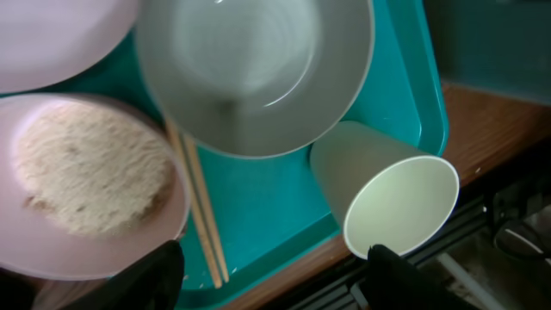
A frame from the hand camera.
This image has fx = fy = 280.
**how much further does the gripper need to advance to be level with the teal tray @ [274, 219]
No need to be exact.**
Estimated 0.13 m.

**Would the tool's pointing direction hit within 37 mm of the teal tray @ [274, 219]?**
Nope.

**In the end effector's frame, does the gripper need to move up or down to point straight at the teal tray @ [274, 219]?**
You'd move down.

